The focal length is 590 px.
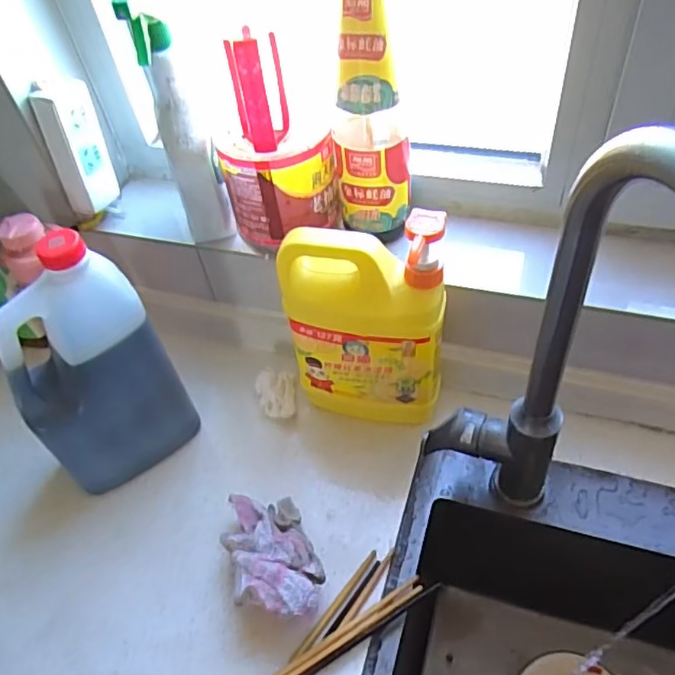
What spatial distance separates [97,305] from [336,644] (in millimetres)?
343

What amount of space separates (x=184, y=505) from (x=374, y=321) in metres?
0.271

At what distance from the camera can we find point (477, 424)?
1.710ft

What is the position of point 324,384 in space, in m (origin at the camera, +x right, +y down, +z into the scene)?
(-0.014, 0.048, 0.606)

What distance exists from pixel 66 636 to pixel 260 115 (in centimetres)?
48.2

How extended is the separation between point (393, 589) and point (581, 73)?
46.7 centimetres

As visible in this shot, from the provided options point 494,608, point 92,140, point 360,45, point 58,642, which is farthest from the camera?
point 494,608

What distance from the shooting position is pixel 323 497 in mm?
584

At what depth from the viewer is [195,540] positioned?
1.868 ft

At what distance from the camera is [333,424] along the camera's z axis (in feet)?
2.102

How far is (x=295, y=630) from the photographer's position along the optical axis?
1.649 ft

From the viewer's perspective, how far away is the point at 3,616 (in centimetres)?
54.0

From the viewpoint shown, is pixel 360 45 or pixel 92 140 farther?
pixel 92 140

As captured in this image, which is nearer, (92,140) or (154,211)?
(92,140)

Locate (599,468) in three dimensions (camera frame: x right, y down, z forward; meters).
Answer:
(0.257, 0.129, 0.585)

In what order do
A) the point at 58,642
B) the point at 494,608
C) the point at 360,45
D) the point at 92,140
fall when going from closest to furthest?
1. the point at 360,45
2. the point at 58,642
3. the point at 92,140
4. the point at 494,608

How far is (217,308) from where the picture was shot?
27.83 inches

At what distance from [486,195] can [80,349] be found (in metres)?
0.416

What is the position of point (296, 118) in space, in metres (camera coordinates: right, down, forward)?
(-0.037, -0.199, 0.540)

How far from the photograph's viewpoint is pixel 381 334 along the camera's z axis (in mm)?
519

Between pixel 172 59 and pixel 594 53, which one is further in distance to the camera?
pixel 172 59

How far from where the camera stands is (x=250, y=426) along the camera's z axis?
64.9 cm

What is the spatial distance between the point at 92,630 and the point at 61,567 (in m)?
0.071
